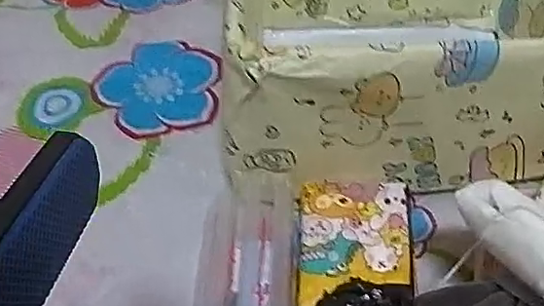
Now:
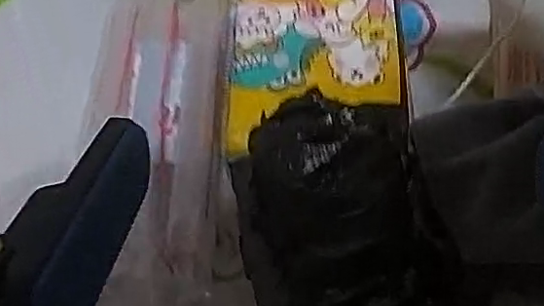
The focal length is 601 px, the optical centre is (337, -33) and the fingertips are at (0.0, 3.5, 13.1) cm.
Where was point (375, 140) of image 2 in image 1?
out of view
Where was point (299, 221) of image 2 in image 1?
out of view
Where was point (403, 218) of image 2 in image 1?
out of view
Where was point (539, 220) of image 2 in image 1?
out of view
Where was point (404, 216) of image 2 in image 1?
out of view
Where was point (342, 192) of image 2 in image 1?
out of view
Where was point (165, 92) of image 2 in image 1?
[259, 274]
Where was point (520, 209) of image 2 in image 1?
out of view
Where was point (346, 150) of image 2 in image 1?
out of view
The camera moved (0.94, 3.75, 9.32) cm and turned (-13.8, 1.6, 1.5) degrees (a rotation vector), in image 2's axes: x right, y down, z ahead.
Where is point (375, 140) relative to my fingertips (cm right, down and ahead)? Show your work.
Match in image 1: out of view, so can't triangulate
Estimated depth ≈ 13.0 cm
Right of the camera ≈ 0.8 cm
Down from the camera ≈ 3.9 cm
Offset = (right, down, depth) - fingertips = (0.8, 3.9, 13.0) - (0.0, 3.5, 13.1) = (0.8, 0.4, -0.1) cm
Between the fingers? yes
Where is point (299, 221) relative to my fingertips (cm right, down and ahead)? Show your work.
Match in image 1: out of view, so can't triangulate
Estimated depth ≈ 11.8 cm
Right of the camera ≈ -0.8 cm
Down from the camera ≈ 5.3 cm
Offset = (right, down, depth) - fingertips = (-0.8, 5.3, 11.8) - (0.0, 3.5, 13.1) = (-0.8, 1.8, -1.3) cm
Between the fingers? maybe
